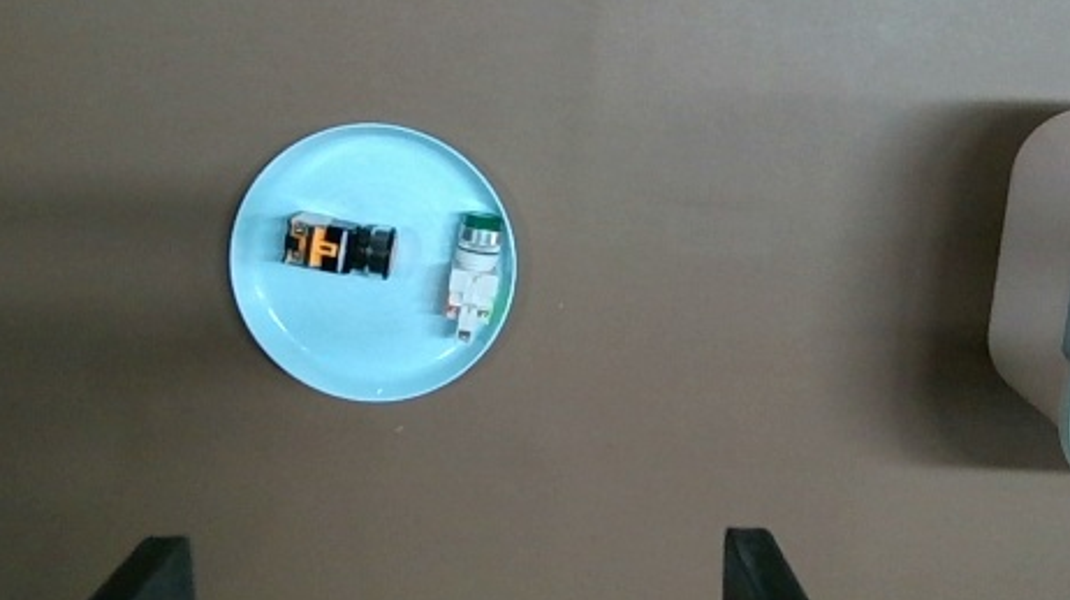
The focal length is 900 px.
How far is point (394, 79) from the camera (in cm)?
57.9
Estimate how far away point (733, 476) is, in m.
0.628
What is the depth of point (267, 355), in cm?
60.8
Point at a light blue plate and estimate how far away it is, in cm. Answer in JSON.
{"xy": [367, 339], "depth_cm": 60.4}
